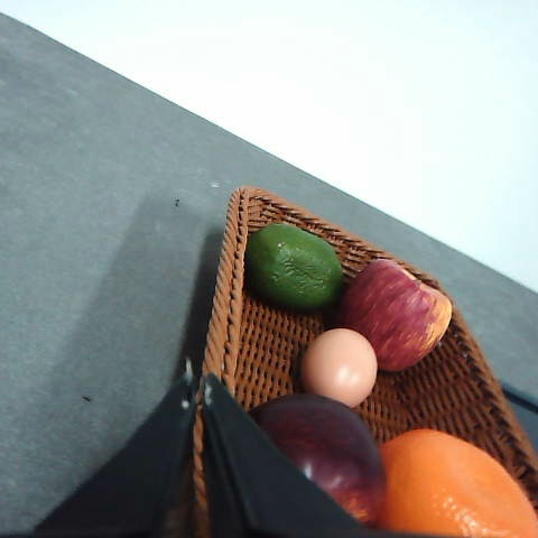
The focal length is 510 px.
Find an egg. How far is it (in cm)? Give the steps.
Location: (339, 364)
Edges: (305, 352), (376, 377)
Span in pixels = sqrt((376 - 305)^2 + (377 - 352)^2) = 75 px
True span: about 4.3 cm
Distance from the camera = focal length * true span / span in pixels = 510 * 4.3 / 75 = 29.2 cm
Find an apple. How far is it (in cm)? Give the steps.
Location: (393, 308)
Edges: (356, 275), (430, 350)
Span in pixels = sqrt((430 - 356)^2 + (350 - 275)^2) = 105 px
True span: about 7.0 cm
Distance from the camera = focal length * true span / span in pixels = 510 * 7.0 / 105 = 34.0 cm
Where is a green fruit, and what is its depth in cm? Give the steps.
Location: (294, 269)
Edges: (281, 305), (305, 231)
Span in pixels = sqrt((305 - 281)^2 + (305 - 231)^2) = 78 px
True span: about 5.6 cm
Distance from the camera = focal length * true span / span in pixels = 510 * 5.6 / 78 = 36.6 cm
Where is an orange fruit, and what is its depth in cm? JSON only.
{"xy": [448, 488], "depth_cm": 21.9}
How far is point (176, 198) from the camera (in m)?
0.479
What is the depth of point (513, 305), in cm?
69.0
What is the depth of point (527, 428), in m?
0.434
